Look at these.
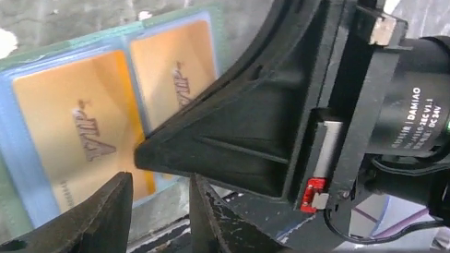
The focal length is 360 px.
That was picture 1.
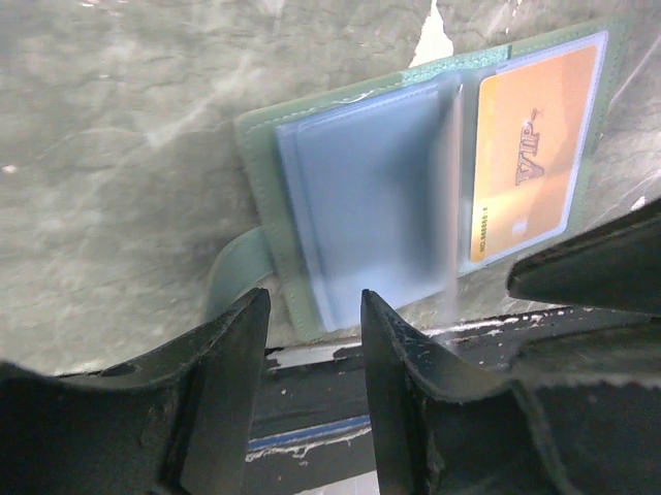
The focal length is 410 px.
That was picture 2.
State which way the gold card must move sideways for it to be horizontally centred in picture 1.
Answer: Right.
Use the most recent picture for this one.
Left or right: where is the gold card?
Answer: Right.
